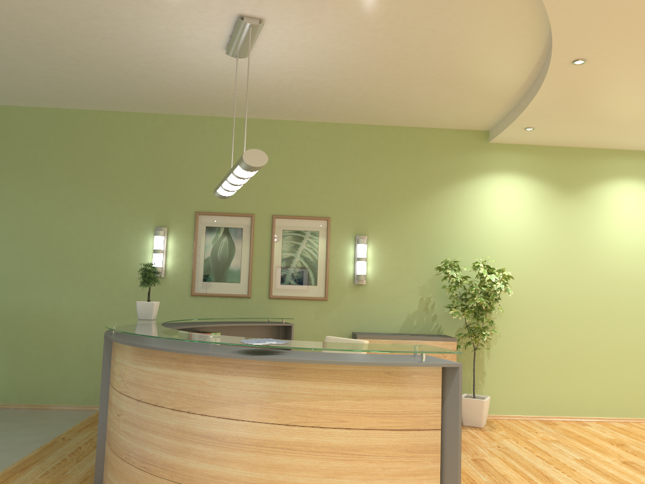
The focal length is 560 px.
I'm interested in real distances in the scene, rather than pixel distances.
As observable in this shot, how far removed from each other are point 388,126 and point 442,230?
1.43 metres

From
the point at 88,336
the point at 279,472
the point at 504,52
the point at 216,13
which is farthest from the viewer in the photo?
the point at 88,336

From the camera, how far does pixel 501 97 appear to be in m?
5.79

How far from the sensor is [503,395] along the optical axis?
21.9ft

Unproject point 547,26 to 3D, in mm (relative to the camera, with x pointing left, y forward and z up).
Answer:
(-1714, 4263, 1642)

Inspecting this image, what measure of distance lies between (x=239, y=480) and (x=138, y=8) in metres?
3.40

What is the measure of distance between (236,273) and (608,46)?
438 cm

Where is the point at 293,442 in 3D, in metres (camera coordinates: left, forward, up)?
(0.15, 2.88, -1.04)

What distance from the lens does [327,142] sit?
6.81 meters

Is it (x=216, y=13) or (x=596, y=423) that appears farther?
(x=596, y=423)

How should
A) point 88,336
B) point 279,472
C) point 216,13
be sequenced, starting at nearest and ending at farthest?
point 279,472 < point 216,13 < point 88,336

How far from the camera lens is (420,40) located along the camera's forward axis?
4569mm

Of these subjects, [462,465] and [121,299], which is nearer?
[462,465]

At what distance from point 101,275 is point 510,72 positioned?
4.92 m

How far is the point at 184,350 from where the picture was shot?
3.07m

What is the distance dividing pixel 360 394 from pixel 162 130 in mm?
4856

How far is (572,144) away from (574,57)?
2708mm

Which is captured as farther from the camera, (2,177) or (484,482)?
(2,177)

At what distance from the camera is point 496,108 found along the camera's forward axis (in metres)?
6.14

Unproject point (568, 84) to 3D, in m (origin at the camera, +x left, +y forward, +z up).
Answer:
(-2.19, 4.98, 1.41)

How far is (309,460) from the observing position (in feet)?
9.39

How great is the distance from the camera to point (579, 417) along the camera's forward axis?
6.69 m

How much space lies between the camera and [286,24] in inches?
172
